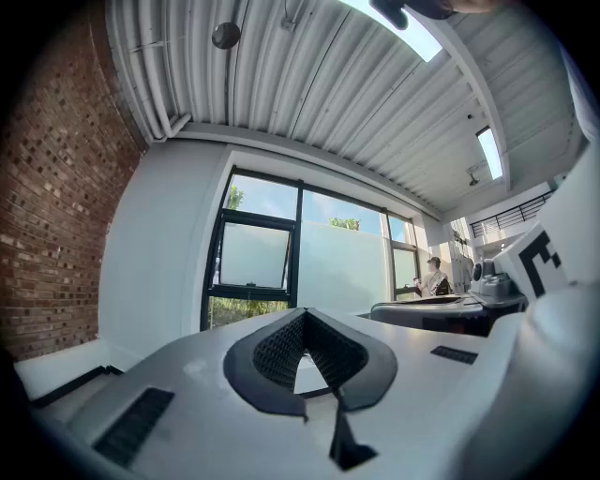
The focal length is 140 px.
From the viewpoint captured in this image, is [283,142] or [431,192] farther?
[431,192]

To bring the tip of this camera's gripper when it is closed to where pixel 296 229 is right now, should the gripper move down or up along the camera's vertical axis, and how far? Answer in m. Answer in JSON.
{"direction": "up", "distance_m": 0.171}

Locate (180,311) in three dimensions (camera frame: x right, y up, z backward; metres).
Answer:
(-1.007, -0.598, -0.870)

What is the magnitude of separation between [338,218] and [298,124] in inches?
54.72

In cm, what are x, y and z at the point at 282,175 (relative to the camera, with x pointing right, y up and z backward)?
(-28.7, 88.1, -186.3)

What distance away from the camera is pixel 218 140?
4.386 feet

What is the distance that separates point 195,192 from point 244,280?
45.96 inches

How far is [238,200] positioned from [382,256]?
2.360 metres

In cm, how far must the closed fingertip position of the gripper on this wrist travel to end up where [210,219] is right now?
145.8

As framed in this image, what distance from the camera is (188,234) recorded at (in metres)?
1.049

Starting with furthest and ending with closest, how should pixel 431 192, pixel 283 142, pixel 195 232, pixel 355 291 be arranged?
pixel 431 192
pixel 355 291
pixel 283 142
pixel 195 232

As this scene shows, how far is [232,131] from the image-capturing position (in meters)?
1.338

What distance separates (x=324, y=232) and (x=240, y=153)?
1.481 metres

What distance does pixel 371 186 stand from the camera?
207.2 centimetres

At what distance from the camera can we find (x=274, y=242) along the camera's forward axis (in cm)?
176.3

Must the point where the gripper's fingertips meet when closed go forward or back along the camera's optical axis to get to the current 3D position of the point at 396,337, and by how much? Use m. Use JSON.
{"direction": "back", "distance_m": 0.054}

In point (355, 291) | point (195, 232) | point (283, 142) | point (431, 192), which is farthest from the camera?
point (431, 192)

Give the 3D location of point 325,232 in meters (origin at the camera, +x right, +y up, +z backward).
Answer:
(0.312, 0.097, -1.946)

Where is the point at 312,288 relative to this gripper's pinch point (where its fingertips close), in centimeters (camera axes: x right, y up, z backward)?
(10.7, -55.4, -157.4)

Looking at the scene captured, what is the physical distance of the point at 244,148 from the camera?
1.463m

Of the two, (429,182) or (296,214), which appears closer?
(296,214)

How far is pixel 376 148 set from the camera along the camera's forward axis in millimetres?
1632

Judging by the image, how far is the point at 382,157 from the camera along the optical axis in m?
1.763

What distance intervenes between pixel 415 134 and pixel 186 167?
2765mm

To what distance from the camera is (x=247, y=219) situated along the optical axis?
5.016ft

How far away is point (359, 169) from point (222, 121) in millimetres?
1955
